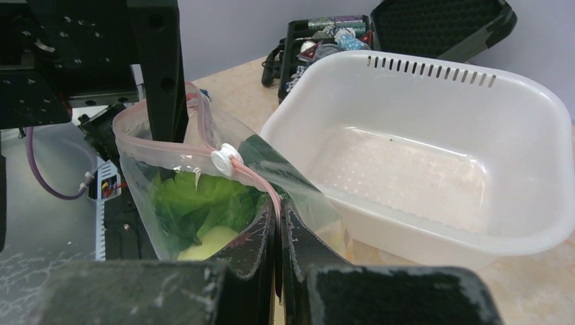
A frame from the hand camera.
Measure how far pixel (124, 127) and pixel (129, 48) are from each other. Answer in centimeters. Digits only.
5.5
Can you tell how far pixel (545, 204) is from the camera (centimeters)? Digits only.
30.3
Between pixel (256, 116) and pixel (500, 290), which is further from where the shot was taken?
pixel (256, 116)
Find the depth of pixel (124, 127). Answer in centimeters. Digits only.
18.9
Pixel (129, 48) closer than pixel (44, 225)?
yes
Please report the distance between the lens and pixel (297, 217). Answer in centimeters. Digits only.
11.6
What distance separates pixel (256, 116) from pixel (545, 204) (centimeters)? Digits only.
49.2
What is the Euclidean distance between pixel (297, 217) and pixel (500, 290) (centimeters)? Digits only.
38.9
